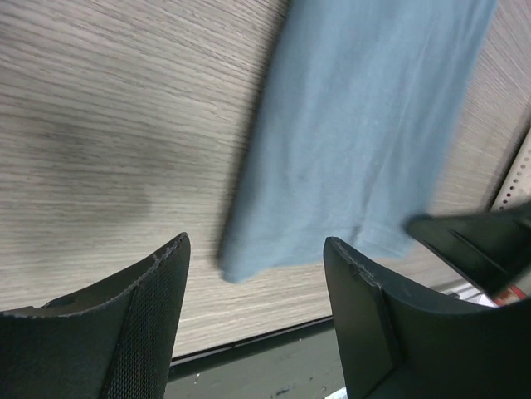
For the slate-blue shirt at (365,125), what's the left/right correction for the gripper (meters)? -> 0.076 m to the right, more or less.
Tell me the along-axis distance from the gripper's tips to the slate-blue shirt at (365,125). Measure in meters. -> It's 0.110 m.
